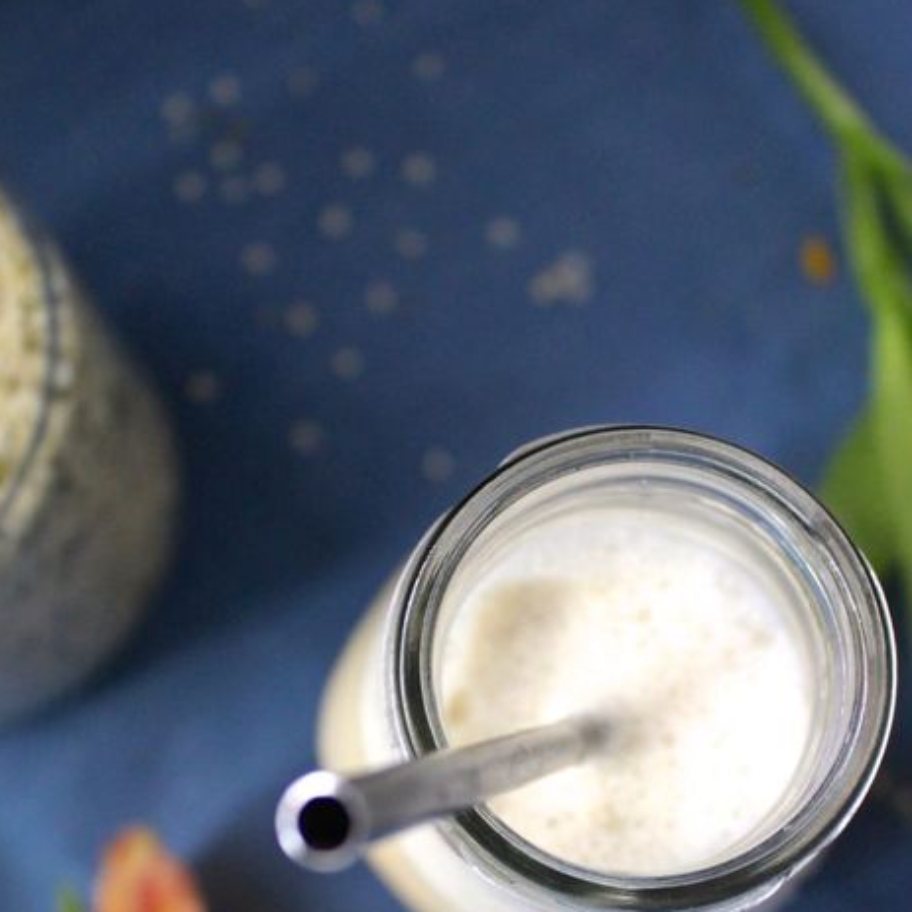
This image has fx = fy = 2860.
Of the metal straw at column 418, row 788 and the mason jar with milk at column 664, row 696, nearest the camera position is the metal straw.
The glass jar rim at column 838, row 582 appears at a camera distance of 0.422 m.
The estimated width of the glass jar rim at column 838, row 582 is 0.072 m.
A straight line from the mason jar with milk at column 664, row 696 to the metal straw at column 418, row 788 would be 0.087 m long.
